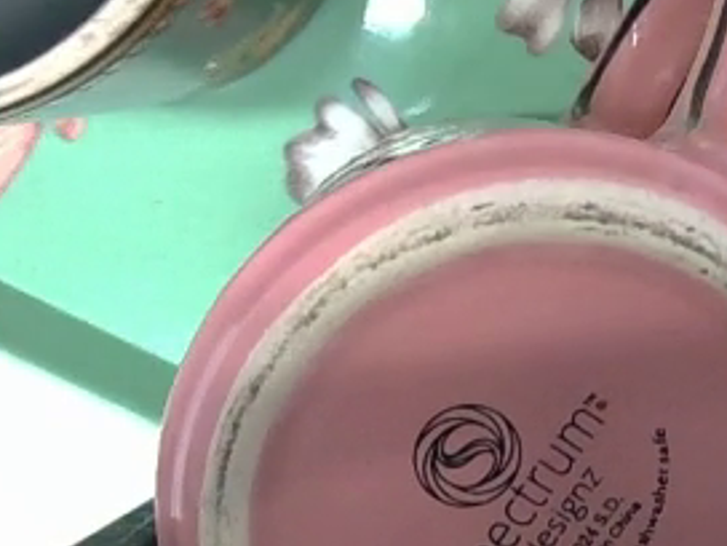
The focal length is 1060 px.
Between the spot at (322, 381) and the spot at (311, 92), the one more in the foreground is the spot at (322, 381).
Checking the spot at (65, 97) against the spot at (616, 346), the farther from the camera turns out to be the spot at (65, 97).
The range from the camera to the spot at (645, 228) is 0.104 metres.
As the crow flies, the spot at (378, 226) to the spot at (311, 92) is 0.151 metres.
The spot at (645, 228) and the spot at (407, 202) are 0.024 metres apart.
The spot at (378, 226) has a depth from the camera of 0.109 metres.
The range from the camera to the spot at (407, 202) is 0.108 metres.
